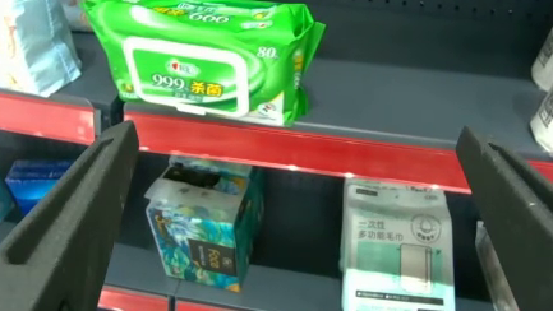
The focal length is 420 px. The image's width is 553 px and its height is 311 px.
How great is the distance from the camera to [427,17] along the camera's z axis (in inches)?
23.02

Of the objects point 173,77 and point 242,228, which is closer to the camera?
point 173,77

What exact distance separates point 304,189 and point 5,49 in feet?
2.077

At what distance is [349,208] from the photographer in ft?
2.427

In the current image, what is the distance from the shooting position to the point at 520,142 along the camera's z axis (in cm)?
40.8

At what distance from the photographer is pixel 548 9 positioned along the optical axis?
57.4 centimetres

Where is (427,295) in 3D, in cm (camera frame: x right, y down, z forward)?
(23.7, 22.1, 66.8)

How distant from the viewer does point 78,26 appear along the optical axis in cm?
51.0

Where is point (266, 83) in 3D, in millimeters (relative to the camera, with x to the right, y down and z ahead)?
(-10, -62, 367)

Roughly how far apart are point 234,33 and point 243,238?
45.7 cm

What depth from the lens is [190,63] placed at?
0.360m

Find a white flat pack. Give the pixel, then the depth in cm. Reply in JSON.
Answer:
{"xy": [397, 256], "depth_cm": 69.5}

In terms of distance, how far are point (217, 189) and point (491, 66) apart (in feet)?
1.433

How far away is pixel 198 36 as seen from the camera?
13.61 inches

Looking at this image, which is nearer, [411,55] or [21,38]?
[21,38]

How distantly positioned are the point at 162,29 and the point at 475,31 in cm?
41.8

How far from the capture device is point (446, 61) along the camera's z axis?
1.657 ft

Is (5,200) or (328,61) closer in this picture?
(328,61)

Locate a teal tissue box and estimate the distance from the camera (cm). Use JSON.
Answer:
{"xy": [199, 227], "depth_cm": 67.1}
